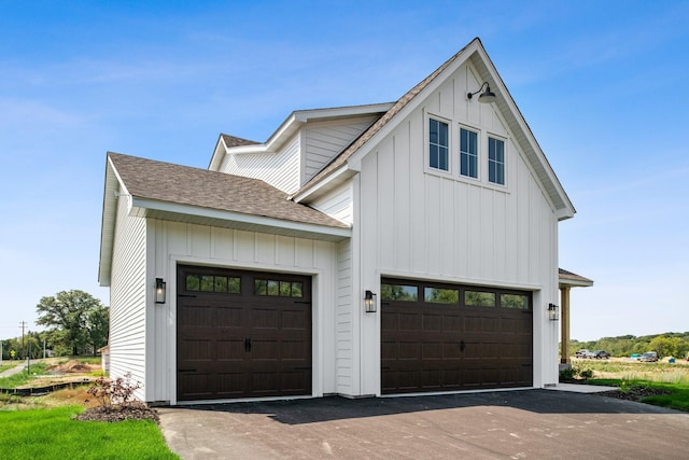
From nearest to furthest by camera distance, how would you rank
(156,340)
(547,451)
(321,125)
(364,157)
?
(547,451) < (156,340) < (364,157) < (321,125)

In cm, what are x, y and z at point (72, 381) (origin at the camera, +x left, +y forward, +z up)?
(900, 1828, -503)

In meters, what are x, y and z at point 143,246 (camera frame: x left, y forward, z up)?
(3.42, 9.40, -0.28)

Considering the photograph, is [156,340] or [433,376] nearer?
[156,340]

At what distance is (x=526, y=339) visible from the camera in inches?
530

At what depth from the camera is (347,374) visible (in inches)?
415

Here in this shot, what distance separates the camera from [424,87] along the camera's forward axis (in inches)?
460

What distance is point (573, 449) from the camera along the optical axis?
6914 mm

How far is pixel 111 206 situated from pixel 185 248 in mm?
7360

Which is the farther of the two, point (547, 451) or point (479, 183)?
point (479, 183)

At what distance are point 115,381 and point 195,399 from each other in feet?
4.80

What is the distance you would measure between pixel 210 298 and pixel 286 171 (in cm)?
465

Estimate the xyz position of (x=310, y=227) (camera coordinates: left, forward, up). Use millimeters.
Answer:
(626, 10188, 40)

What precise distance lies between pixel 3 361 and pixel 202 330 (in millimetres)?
62069

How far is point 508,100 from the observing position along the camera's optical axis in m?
13.1

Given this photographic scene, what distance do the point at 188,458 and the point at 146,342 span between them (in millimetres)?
3410

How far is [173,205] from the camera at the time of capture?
8859 millimetres

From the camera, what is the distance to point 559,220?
14.3 m

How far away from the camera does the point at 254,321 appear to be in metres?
10.0

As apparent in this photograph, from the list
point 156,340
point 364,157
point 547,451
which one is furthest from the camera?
point 364,157

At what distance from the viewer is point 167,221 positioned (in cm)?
927

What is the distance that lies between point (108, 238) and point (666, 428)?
1534 cm

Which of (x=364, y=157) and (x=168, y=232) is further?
(x=364, y=157)
